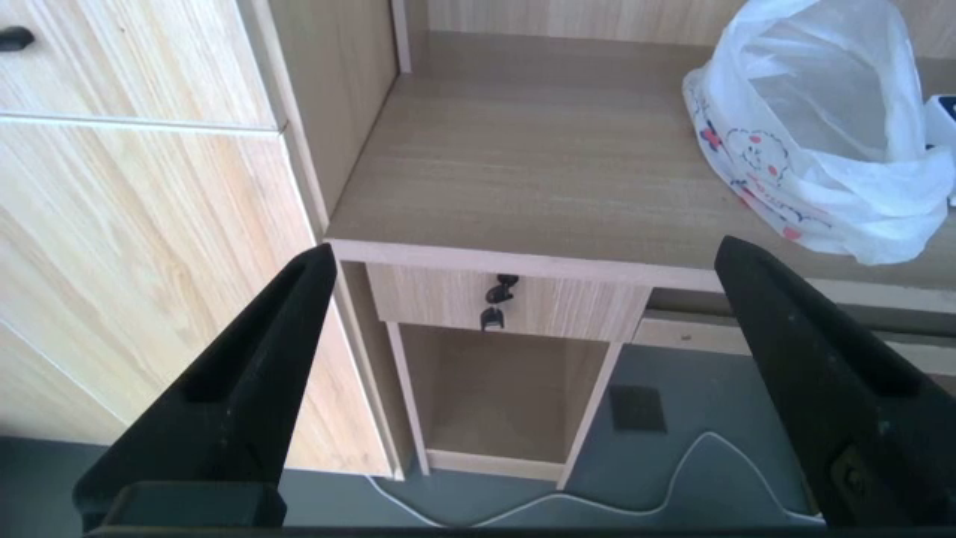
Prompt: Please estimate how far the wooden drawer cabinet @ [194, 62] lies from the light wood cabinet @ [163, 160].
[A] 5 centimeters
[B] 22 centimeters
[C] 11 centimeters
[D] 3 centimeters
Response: [C] 11 centimeters

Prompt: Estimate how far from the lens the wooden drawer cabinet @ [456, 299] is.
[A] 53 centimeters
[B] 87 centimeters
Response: [A] 53 centimeters

